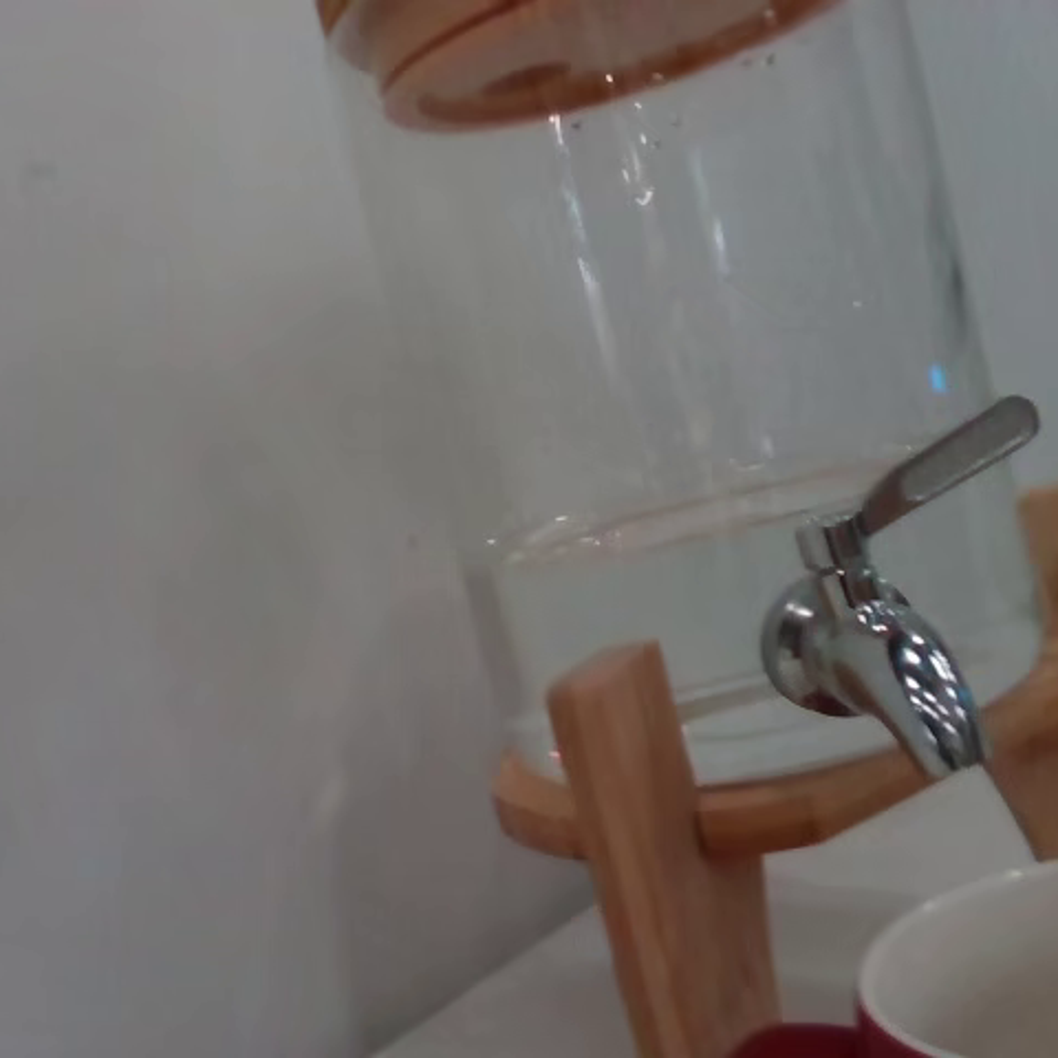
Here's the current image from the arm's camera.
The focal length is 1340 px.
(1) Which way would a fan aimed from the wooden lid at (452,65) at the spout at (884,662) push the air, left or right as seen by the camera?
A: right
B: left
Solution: A
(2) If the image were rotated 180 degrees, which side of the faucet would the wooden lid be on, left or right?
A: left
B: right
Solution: B
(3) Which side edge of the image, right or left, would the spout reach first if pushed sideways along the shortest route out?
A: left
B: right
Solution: B
